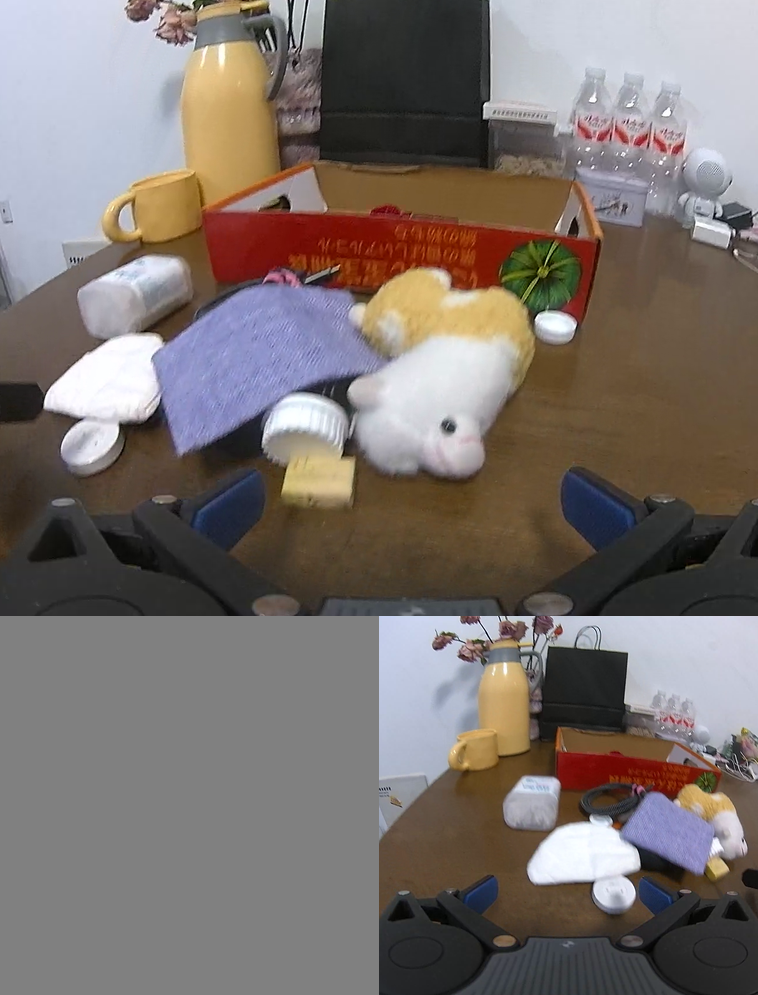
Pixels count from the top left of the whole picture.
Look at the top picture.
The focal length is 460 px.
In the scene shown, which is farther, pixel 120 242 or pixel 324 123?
pixel 324 123

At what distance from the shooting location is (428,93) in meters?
0.622

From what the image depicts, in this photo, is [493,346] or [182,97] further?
[182,97]

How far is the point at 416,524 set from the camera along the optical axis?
183mm

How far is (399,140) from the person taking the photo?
2.191 feet

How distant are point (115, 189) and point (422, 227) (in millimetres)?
1028

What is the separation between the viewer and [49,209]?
3.763ft

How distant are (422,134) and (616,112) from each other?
0.994 ft

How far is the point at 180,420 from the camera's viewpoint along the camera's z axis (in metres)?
0.197

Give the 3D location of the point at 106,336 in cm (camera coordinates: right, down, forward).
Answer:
(-22.2, 1.7, 33.0)

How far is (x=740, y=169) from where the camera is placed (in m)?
0.583

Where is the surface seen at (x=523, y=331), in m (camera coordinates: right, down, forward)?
(0.074, 0.012, 0.231)

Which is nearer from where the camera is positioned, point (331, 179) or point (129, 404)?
point (129, 404)

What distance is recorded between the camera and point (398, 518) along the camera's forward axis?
7.33 inches

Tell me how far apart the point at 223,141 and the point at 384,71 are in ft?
0.834

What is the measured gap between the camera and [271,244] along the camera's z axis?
375 mm

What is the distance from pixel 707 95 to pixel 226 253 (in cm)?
73.9
